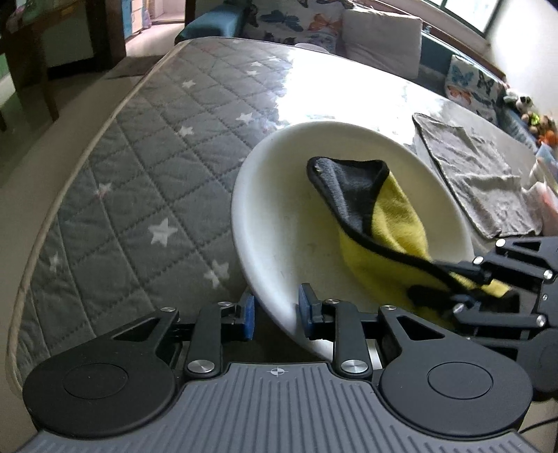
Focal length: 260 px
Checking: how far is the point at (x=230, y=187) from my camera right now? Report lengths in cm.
about 24.0 centimetres

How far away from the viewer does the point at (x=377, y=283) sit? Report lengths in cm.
about 18.3 centimetres

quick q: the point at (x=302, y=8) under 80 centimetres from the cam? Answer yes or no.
no

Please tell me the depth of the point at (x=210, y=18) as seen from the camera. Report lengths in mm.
about 932 millimetres

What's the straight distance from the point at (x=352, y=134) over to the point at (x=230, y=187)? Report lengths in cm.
about 12.7 centimetres

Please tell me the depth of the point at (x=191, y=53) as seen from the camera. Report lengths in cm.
about 40.7 centimetres

